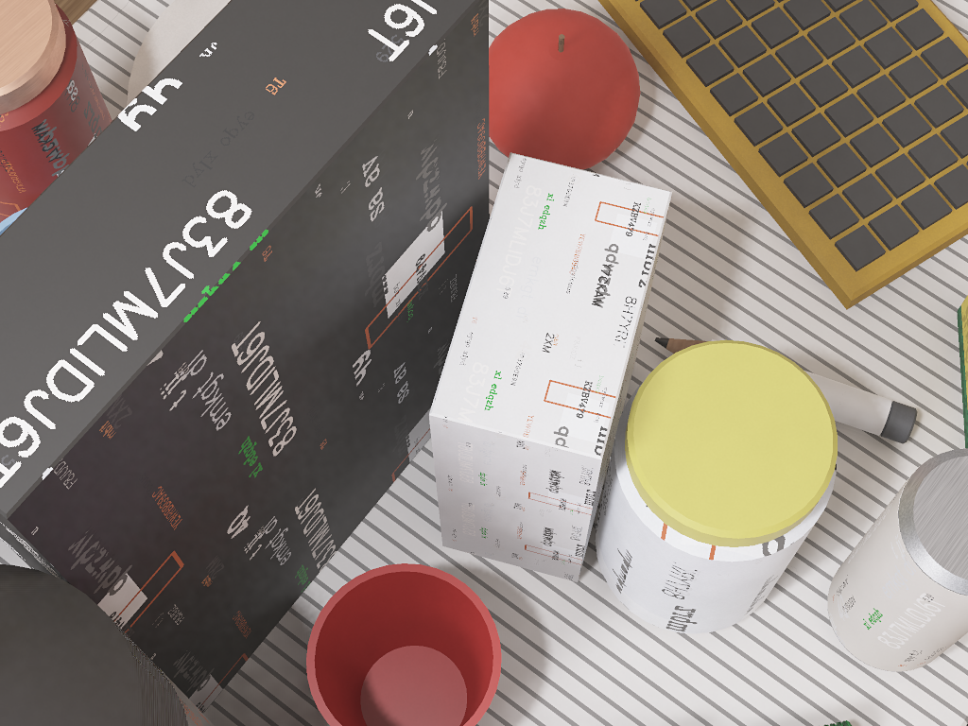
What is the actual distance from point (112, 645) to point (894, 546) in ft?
0.903

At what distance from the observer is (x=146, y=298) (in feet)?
1.355

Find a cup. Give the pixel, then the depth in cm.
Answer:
(404,651), 65.8 cm

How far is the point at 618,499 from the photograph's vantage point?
576mm

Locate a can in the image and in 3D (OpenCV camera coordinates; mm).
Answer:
(908, 573), at (147, 73, 553)

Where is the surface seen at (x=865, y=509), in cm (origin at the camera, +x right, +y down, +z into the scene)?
(16.3, 6.3, 68.5)

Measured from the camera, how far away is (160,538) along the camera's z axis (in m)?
0.489

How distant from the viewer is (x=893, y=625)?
0.598 m

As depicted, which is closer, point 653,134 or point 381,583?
point 381,583

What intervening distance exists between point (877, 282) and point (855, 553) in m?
0.147

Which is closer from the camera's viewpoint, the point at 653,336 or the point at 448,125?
the point at 448,125

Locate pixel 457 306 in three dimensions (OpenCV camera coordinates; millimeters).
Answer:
(-10, -22, 611)

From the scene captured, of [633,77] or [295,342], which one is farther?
[633,77]

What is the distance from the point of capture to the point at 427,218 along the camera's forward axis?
521 millimetres

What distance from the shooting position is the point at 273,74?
43.8cm

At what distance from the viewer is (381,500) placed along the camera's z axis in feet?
2.254

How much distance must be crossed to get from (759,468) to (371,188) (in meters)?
0.174

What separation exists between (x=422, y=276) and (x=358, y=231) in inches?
3.10

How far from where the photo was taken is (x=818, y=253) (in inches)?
28.18
